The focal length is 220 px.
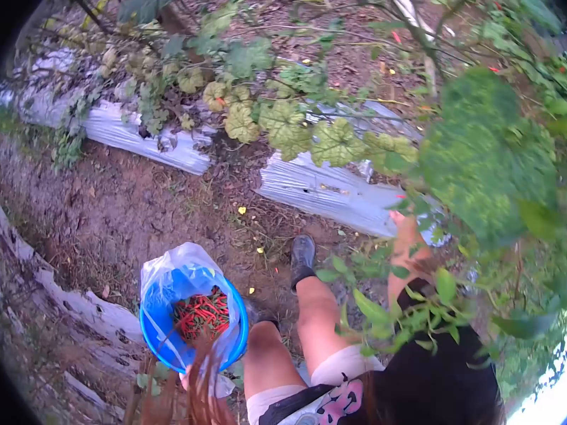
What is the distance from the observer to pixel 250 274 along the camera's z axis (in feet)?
3.307

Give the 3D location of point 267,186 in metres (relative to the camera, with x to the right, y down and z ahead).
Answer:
(-0.063, -0.106, 0.875)

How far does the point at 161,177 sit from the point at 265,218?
1.715 feet

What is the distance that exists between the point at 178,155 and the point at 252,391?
0.868 metres

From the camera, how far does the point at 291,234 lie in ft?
3.145

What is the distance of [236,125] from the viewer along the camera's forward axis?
1.443 ft

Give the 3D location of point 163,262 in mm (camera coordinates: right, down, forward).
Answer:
(-233, 94, 366)

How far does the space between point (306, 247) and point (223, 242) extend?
15.06 inches

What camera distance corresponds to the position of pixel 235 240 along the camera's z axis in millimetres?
969

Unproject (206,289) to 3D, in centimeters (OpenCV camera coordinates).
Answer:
(-20.1, 19.6, 51.3)

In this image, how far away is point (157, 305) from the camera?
1.343 feet

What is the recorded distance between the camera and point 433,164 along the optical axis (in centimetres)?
11.8

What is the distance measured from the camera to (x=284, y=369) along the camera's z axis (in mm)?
493

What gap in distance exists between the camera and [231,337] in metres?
0.421

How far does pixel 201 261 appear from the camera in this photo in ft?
1.448
